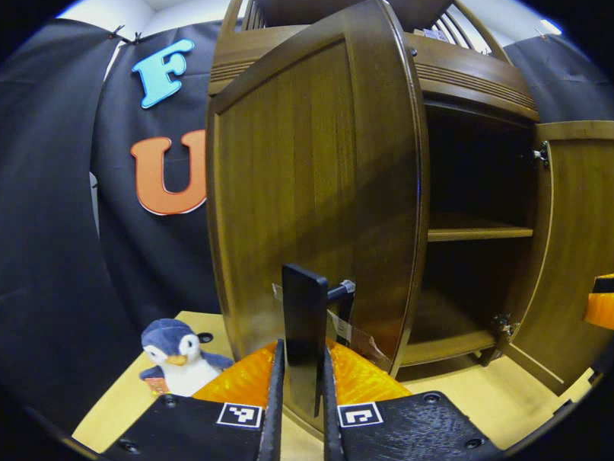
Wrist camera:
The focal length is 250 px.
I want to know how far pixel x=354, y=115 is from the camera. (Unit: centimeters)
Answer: 12.2 centimeters.
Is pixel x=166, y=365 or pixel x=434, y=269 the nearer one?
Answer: Pixel x=166, y=365.
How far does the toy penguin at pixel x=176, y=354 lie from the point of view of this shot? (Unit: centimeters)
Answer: 27.4 centimeters.
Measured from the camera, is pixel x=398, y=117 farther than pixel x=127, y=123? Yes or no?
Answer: No.
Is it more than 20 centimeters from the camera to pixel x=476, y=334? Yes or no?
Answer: Yes.
